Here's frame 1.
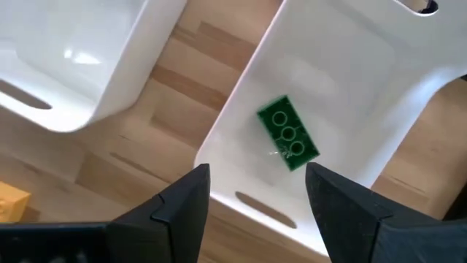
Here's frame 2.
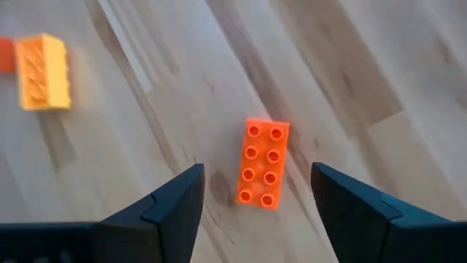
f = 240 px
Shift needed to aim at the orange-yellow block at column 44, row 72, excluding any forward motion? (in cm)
Left 18.8 cm, then up 3.1 cm
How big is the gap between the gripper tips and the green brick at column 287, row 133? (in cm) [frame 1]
12.2 cm
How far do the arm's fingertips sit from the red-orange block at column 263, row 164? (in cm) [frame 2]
6.4 cm
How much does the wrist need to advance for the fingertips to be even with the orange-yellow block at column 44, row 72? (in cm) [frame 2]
12.3 cm
